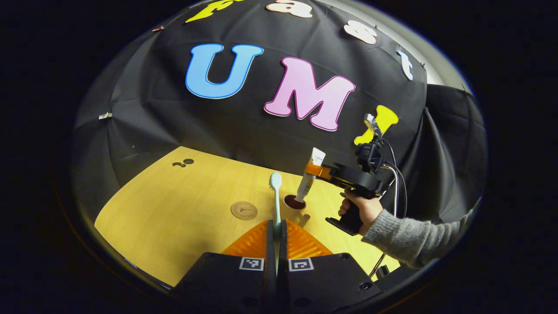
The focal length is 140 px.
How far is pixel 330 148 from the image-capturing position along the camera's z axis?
691mm

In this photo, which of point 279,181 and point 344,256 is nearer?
point 344,256

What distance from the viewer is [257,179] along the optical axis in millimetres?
677

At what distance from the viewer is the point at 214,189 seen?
506mm

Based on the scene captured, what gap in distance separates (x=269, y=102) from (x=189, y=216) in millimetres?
574

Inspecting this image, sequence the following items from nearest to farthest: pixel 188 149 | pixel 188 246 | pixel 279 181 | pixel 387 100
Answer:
pixel 279 181 < pixel 188 246 < pixel 387 100 < pixel 188 149

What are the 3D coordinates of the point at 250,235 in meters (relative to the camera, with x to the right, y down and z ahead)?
(-0.024, 0.073, 0.104)

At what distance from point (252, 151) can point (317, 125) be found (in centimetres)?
35.8

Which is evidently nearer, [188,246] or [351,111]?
[188,246]

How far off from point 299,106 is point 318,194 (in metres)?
0.501

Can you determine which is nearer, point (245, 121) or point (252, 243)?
point (252, 243)

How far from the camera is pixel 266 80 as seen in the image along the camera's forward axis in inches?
18.98

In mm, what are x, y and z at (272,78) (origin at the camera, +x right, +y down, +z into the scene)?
(-26, -379, 479)

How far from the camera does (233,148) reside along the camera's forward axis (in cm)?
70.7

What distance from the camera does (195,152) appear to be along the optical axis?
717 millimetres

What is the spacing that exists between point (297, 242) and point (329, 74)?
25.88 inches

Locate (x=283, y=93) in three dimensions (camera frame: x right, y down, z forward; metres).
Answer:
(0.021, -0.317, 0.523)

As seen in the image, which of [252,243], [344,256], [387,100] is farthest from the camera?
[387,100]

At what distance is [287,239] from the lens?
98mm

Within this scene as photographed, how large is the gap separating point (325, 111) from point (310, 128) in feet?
0.387

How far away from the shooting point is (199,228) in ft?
1.042

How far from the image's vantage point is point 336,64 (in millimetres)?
439

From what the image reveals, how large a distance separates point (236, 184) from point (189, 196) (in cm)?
21.9
